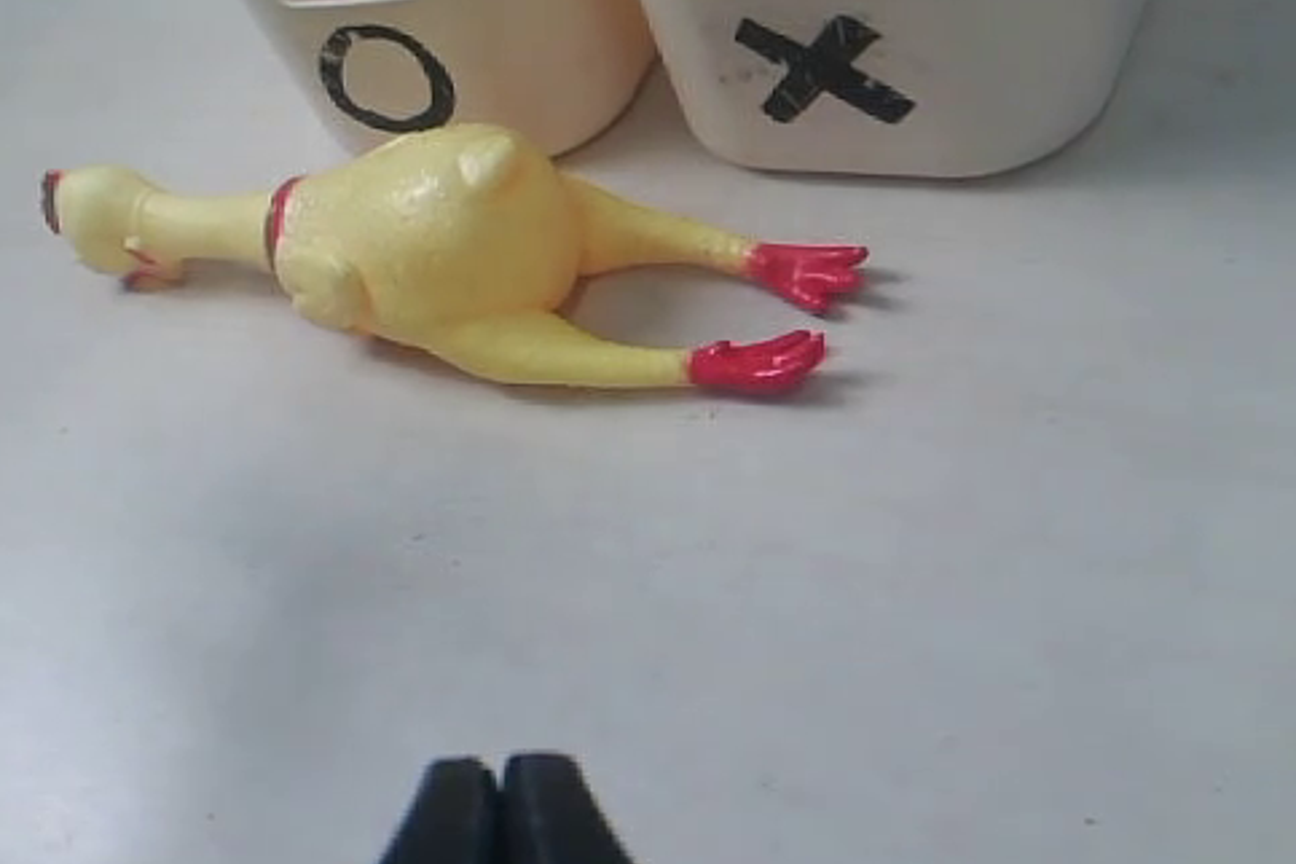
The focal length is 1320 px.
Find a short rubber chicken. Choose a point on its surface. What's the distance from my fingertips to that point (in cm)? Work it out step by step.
Where the fingertips would meet: at (494, 850), depth: about 12.0 cm
Short rubber chicken: at (441, 245), depth: about 45.9 cm
Forward = object depth - fingertip depth = 45.9 - 12.0 = 33.9 cm
Right of the fingertips: about -2.0 cm
Down from the fingertips: about -12.0 cm
Straight-line distance = sqrt(forward^2 + right^2 + down^2) = sqrt(33.9^2 + (-2.0)^2 + (-12.0)^2) = 36.0 cm
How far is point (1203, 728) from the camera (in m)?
0.334
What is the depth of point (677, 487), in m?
0.437
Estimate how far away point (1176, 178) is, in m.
0.438
